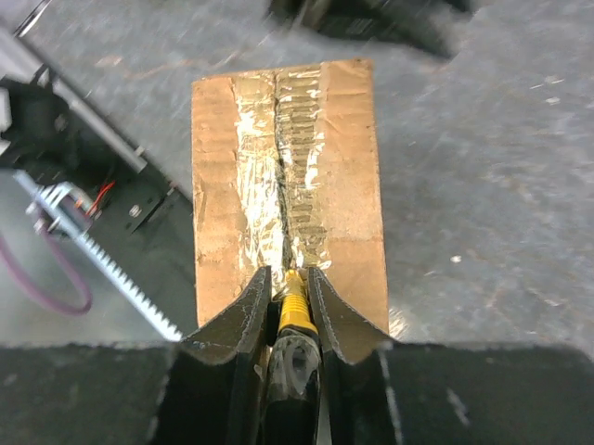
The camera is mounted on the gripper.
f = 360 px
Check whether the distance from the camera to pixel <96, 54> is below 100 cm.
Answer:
Yes.
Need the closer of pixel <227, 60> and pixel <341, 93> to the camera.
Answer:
Pixel <341, 93>.
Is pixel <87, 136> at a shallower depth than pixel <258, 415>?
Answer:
No.
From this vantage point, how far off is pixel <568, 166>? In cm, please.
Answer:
38.2 cm.
